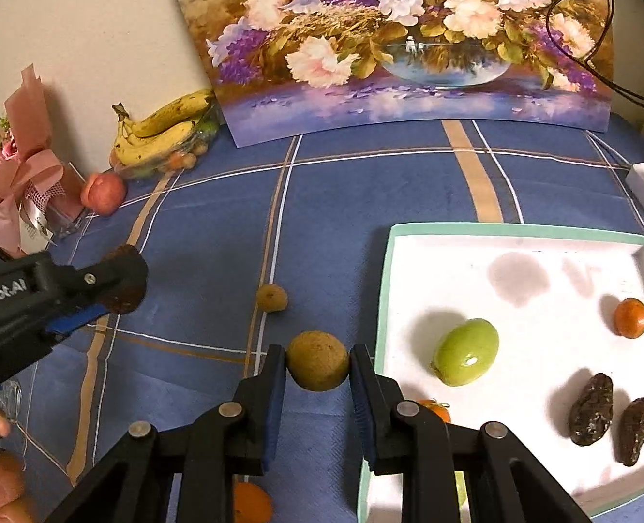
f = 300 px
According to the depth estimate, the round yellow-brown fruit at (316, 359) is 10.6 centimeters from the camera.
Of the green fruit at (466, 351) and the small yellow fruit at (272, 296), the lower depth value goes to the green fruit.
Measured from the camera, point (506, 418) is 15.5 centimeters away.
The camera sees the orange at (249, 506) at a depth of 14.3 centimeters.
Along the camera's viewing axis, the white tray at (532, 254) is 21.2 centimeters out.
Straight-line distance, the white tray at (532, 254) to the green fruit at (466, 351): 12.6 centimeters.
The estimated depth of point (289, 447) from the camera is 18.5 centimeters.
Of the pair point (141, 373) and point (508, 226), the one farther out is point (141, 373).
